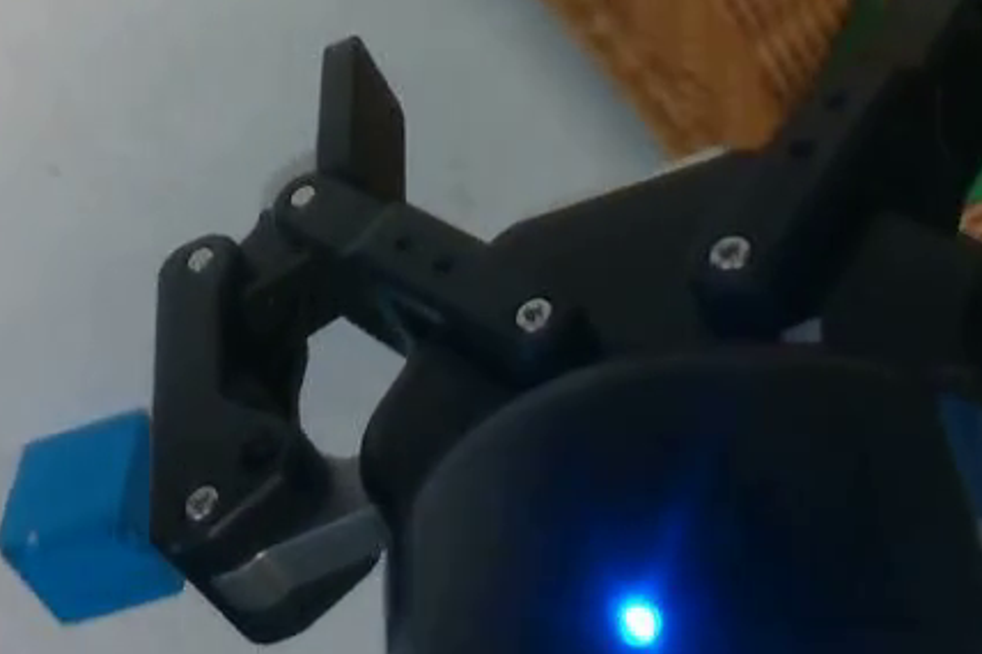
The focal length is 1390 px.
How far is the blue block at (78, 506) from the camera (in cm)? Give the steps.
Real size ~ 6.6 cm
Endpoints: (63, 434), (101, 613)
Apparent size = sqrt((101 - 63)**2 + (613 - 434)**2) = 183 px
Depth = focal length * real size / apparent size = 1390 * 6.6 / 183 = 50.1 cm
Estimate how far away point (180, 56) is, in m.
0.434
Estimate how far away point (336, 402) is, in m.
0.522
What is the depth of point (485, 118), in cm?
44.7
